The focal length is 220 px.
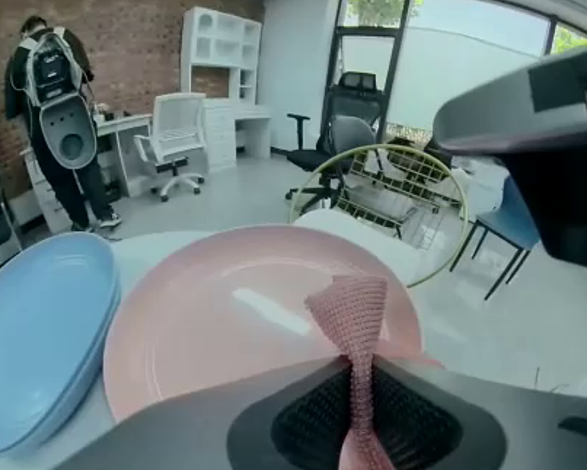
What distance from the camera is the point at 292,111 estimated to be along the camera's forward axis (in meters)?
2.93

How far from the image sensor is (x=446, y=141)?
0.09 metres

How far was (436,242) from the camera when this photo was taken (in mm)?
1479

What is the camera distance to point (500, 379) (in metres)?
0.57

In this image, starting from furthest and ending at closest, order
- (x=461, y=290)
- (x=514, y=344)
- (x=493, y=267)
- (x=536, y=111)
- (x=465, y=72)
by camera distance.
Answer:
(x=465, y=72), (x=493, y=267), (x=461, y=290), (x=514, y=344), (x=536, y=111)

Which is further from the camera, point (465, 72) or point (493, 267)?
point (465, 72)

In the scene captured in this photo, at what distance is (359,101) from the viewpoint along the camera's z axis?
5.597 feet

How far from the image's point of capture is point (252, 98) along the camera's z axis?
113.01 inches

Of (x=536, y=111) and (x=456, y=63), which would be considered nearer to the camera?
(x=536, y=111)

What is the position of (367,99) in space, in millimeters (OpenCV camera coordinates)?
(577, -1189, 1668)

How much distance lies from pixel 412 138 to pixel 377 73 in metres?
0.95

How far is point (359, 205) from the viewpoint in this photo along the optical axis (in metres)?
0.98

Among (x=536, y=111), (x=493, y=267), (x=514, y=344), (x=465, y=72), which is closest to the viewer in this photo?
(x=536, y=111)

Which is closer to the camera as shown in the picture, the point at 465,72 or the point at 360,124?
the point at 360,124

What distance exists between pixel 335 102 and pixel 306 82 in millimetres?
1196

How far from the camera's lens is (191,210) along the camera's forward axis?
180.3 cm

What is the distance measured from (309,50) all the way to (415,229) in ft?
8.62

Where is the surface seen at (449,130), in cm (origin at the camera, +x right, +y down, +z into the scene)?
(7.3, -5.4, 8.5)

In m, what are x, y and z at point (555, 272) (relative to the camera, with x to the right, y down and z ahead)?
(2.287, 0.322, 1.055)

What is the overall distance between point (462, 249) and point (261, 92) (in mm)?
3371

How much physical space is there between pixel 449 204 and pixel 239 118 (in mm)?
2605

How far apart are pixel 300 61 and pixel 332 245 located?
10.677 feet

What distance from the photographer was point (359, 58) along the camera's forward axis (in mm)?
2331
